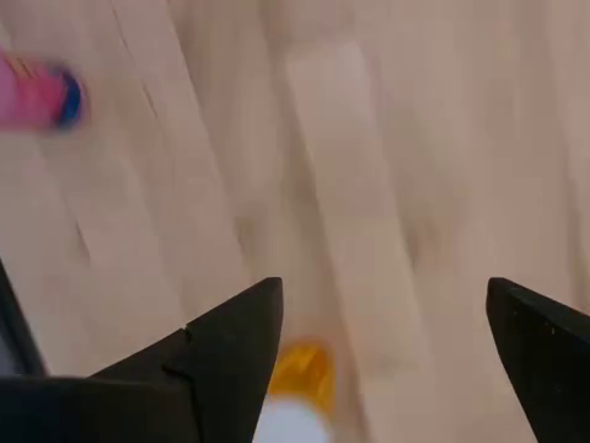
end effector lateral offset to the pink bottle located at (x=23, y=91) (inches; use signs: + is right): -6.3
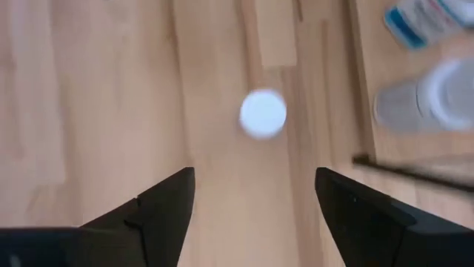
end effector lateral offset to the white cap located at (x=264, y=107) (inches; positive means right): 0.5
